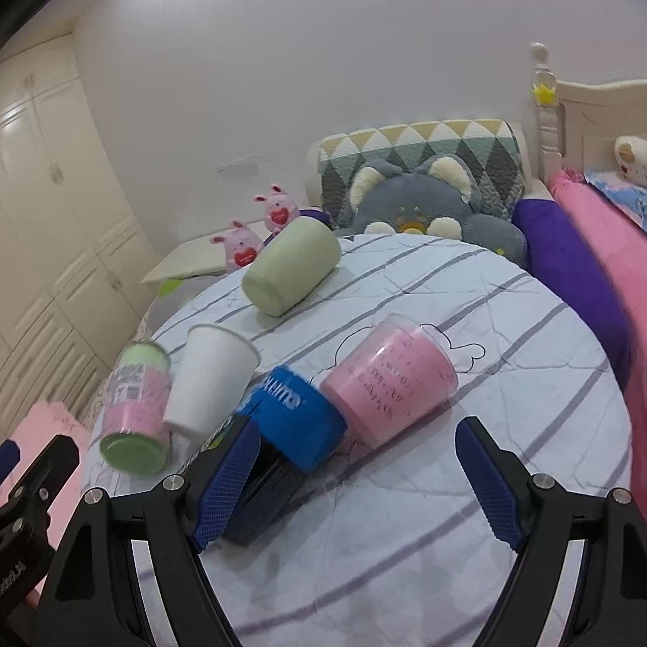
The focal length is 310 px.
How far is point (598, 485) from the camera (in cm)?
12.7
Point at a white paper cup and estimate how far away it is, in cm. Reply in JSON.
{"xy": [219, 362], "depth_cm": 21.9}
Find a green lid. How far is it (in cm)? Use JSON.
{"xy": [128, 452], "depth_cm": 18.5}
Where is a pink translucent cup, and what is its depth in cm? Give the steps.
Position in the image: (399, 374)
Edge pixels: (340, 411), (438, 344)
Size in the image = sqrt((438 - 340)^2 + (411 - 344)^2) = 119 px
Actual size ≈ 6.9 cm
Depth = focal length * actual size / size in the image = 310 * 6.9 / 119 = 18.0 cm
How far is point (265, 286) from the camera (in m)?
0.294
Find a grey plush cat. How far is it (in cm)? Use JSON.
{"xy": [435, 200], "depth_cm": 72.6}
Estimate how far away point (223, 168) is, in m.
1.163
